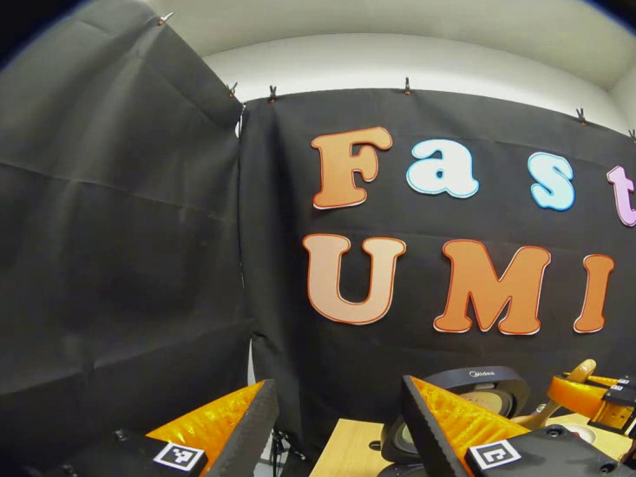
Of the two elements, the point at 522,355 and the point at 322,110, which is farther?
the point at 322,110

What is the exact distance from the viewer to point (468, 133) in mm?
782

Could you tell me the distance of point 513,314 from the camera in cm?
64.8

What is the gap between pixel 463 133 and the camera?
2.588 feet

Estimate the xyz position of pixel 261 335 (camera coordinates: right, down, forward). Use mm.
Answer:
(-213, 401, 952)

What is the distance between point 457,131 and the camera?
0.797 metres

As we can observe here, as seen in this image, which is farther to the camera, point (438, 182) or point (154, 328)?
point (438, 182)

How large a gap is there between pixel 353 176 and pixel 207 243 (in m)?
0.526

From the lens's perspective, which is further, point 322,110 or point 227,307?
point 322,110

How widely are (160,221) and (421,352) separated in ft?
2.755

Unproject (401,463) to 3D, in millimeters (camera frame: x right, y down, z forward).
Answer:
(146, 453, 321)

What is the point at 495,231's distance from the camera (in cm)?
71.1

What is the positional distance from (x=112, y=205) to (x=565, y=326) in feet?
4.240

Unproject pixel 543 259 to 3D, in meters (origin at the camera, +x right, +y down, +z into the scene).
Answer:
(0.688, 0.053, 0.642)

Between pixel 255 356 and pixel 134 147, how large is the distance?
2.927ft

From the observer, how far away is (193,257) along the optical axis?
2.396 feet

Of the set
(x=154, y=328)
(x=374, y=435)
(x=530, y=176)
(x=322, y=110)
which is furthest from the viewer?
(x=322, y=110)

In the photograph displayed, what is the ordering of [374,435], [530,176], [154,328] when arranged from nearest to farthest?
[154,328]
[374,435]
[530,176]

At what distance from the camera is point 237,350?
0.860 metres

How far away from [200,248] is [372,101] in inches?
33.22

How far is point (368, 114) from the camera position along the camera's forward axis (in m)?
0.919

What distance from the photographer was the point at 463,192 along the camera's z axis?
765 millimetres

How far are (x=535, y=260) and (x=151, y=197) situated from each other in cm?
107.6
